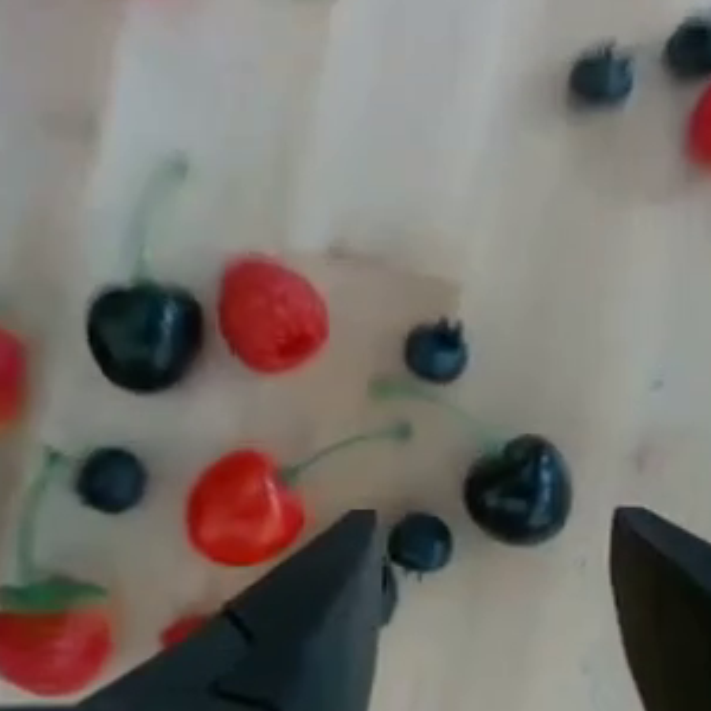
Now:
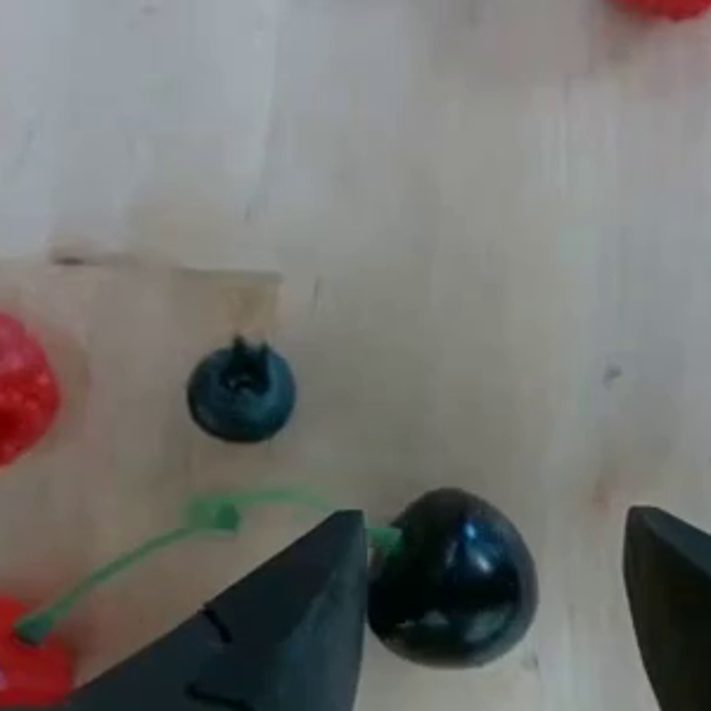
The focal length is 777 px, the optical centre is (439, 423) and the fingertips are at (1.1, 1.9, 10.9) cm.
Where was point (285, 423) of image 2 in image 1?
[460, 374]
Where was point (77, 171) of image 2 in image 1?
[352, 202]
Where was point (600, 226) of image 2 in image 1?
[663, 290]
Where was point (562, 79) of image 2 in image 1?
[650, 196]
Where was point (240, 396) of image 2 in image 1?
[437, 354]
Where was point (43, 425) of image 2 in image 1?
[313, 351]
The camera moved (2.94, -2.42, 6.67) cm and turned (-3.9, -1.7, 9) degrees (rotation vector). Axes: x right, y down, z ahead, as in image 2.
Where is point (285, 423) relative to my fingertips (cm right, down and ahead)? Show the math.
Match in image 1: (460, 374)
Lens distortion: small
With the camera's turn undone = (460, 374) rotated by (3.9, 1.7, -9) degrees = (471, 316)
Disparity in x = 471 − 285 = 186 px
Pixels from centre = 471 − 439 = 32 px
Depth = (focal length × move right − pixels from centre × move ahead) ÷ disparity = (777 × 2.94 − 32 × 6.67) ÷ 186 = (2284.38 − 213.44) ÷ 186 = 2070.94 ÷ 186 = 11.1 cm
Right of the camera = (x − centre x) × depth ÷ focal length = (285 − 439) × 11.1 ÷ 777 = -2.2 cm
Down from the camera = (y − centre y) × depth ÷ focal length = (423 − 423) × 11.1 ÷ 777 = 0.0 cm
From the fingertips = (right, down, depth) − fingertips = (-2.2, 0.0, 11.1) − (1.1, 1.9, 10.9) = (-3.3, -1.9, 0.2) cm
If I closed now, would that point be between the fingertips? maybe
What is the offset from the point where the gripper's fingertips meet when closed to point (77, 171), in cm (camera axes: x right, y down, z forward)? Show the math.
Match in image 1: (352, 202)
Lens distortion: small
With the camera's turn undone = (352, 202) rotated by (3.9, 1.7, -9) degrees = (335, 160)
Disparity in x = 335 − 77 = 258 px
Pixels from centre = 335 − 439 = -104 px
Depth = (focal length × move right − pixels from centre × move ahead) ÷ disparity = (777 × 2.94 − (-104) × 6.67) ÷ 258 = (2284.38 − (-693.68)) ÷ 258 = 2978.06 ÷ 258 = 11.5 cm
Right of the camera = (x − centre x) × depth ÷ focal length = (77 − 439) × 11.5 ÷ 777 = -5.4 cm
Down from the camera = (y − centre y) × depth ÷ focal length = (171 − 423) × 11.5 ÷ 777 = -3.7 cm
From the fingertips = (right, down, depth) − fingertips = (-5.4, -3.7, 11.5) − (1.1, 1.9, 10.9) = (-6.5, -5.6, 0.6) cm
If I closed now, would that point be between the fingertips? no
